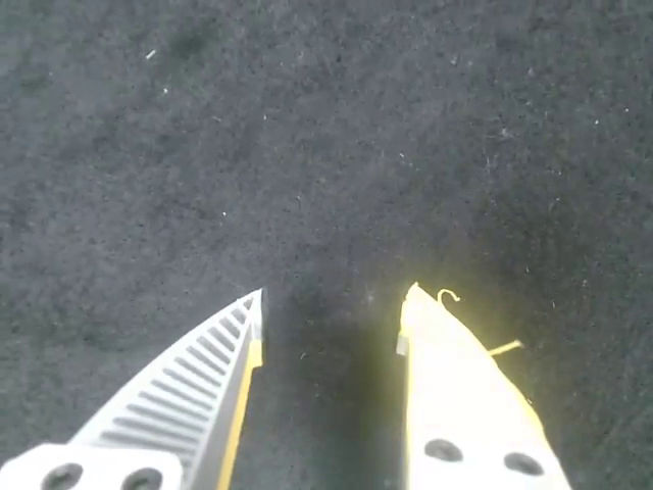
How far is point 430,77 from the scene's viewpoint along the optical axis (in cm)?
13.9

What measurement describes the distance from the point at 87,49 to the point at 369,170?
8.6cm

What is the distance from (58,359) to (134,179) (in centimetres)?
5.7

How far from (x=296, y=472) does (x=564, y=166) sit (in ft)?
0.424

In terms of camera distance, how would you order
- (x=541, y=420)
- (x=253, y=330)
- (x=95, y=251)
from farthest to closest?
(x=541, y=420) > (x=95, y=251) > (x=253, y=330)

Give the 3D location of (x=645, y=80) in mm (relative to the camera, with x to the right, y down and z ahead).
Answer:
(105, -50, 147)

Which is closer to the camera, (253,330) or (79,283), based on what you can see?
(253,330)

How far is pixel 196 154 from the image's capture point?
13.4 cm

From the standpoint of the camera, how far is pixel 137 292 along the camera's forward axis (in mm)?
136

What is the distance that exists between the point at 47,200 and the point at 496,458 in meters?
0.126

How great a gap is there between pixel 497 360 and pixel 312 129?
0.095 meters

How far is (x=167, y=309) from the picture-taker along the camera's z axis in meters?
0.138

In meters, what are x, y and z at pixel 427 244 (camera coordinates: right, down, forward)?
(0.035, 0.002, 0.145)

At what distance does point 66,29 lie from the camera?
127 mm

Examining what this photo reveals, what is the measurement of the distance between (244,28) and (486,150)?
0.081 metres

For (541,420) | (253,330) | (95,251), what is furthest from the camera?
(541,420)

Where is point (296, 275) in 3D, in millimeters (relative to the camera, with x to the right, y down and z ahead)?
(-6, 12, 143)

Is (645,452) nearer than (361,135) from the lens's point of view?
No

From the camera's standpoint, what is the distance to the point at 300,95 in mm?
135

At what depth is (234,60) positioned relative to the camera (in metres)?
0.132

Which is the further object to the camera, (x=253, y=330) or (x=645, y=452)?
(x=645, y=452)

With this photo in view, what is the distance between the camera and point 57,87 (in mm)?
128

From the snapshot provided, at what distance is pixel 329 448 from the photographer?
14.9cm
